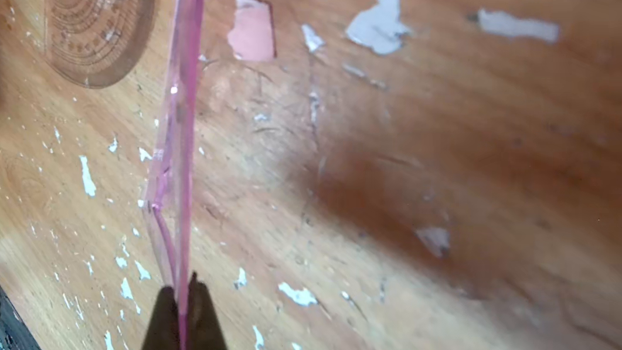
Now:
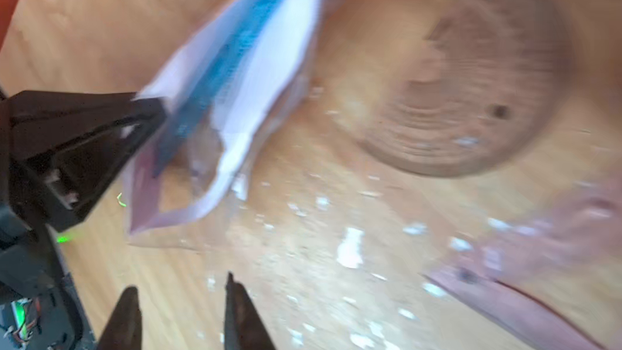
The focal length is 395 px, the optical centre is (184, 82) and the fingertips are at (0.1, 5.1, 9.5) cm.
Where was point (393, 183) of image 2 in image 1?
[87, 101]
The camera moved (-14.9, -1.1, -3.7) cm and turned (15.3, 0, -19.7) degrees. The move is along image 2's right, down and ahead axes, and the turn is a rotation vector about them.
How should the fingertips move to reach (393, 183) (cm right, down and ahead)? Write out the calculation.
Match in image 1: (87, 101)
Lens distortion: small
With the camera's turn undone = (87, 101) rotated by (-15.3, 0, 19.7) degrees = (64, 172)
Parallax in x = 64 - 393 = -329 px
Pixels from centre = 64 - 184 = -120 px
Depth = (focal length * move right - pixels from centre * move ahead) / parallax = (395 * (-14.9) - (-120) * (-3.7)) / (-329) = (-5885.5 - 444) / (-329) = -6329.5 / (-329) = 19.2 cm
Right of the camera ~ 10.2 cm
Down from the camera ~ 4.6 cm
Offset = (right, down, depth) - fingertips = (10.2, 4.6, 19.2) - (0.1, 5.1, 9.5) = (10.1, -0.5, 9.7) cm
Between the fingers? no
